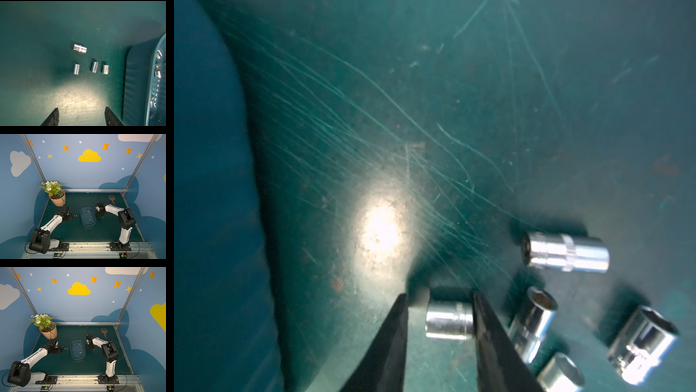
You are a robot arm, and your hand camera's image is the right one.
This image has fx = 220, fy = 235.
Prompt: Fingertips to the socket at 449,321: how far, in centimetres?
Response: 0.9

